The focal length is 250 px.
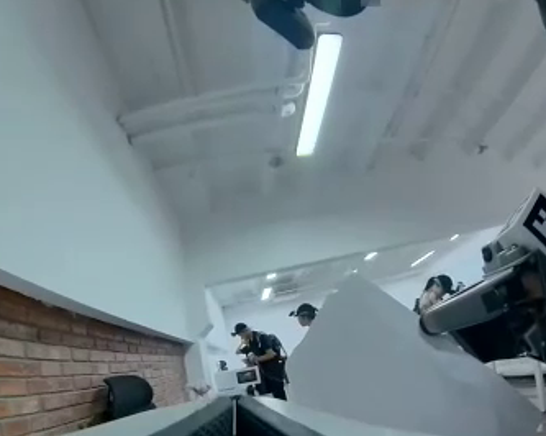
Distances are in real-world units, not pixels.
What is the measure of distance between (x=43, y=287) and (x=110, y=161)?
100.7 cm

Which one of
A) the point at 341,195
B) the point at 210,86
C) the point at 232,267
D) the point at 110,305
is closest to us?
the point at 110,305

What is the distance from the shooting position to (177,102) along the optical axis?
5.545 ft

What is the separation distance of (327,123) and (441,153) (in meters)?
2.49

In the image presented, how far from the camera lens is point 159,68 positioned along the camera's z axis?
172.8 centimetres

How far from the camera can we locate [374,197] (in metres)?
3.81

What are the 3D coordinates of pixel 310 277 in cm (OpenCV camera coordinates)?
(81.0, 122.5, 508.9)

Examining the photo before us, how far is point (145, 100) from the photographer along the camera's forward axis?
188.5 cm

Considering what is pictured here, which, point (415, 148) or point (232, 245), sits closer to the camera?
point (232, 245)

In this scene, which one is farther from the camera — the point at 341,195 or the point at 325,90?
the point at 341,195

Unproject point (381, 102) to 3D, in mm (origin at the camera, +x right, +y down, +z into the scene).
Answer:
(1261, -1368, 2832)

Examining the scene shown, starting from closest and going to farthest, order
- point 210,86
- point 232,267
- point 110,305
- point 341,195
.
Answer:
1. point 110,305
2. point 210,86
3. point 232,267
4. point 341,195

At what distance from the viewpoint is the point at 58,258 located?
62.8 centimetres

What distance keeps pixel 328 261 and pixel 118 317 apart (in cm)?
281.2

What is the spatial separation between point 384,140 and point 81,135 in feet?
11.40

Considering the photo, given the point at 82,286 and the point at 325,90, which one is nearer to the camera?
the point at 82,286

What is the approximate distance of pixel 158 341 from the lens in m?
1.70

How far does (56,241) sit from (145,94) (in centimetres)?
165.5

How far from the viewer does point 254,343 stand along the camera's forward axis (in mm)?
3090

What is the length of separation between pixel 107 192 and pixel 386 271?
16.918 ft

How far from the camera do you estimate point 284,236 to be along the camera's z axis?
337.6 cm

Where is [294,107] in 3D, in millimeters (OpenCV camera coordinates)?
(189, -921, 2074)

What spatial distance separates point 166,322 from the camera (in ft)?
5.51
